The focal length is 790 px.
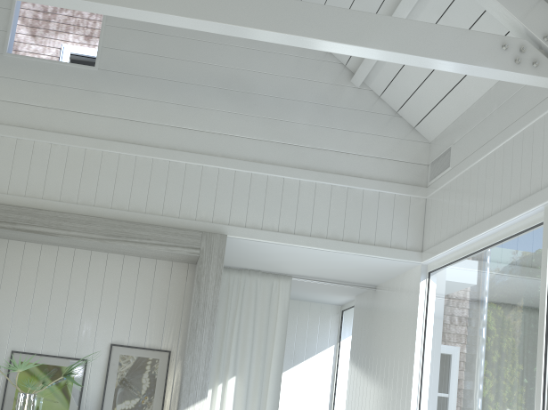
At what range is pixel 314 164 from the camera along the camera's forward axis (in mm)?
6612

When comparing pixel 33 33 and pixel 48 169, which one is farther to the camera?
pixel 33 33

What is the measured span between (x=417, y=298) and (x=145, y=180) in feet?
8.01

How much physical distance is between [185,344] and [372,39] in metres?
3.17

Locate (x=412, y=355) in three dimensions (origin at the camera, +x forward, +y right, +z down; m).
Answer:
(6.43, 1.14, 1.24)

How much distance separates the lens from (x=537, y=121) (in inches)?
190

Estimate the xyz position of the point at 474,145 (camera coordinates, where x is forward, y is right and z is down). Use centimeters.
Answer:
(578, 145, -43)

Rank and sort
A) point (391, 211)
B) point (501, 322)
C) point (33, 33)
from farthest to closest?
point (33, 33)
point (391, 211)
point (501, 322)

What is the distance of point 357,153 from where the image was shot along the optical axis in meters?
6.69

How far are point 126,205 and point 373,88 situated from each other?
2315 mm

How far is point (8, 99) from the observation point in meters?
6.34

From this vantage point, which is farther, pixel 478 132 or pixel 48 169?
pixel 48 169

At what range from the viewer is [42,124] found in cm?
634

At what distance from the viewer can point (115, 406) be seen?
6.19 m

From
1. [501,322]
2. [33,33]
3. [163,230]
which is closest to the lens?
[501,322]

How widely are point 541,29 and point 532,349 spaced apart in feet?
6.01

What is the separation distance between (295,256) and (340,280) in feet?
3.60

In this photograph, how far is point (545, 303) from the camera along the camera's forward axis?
4367mm

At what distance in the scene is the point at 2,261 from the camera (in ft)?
20.9

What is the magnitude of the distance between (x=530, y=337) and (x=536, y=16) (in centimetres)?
184

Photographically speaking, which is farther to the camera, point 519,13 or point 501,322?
point 501,322

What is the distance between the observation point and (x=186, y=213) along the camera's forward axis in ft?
20.8

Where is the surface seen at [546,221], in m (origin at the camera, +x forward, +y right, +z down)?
(4.52, 1.55, 0.09)
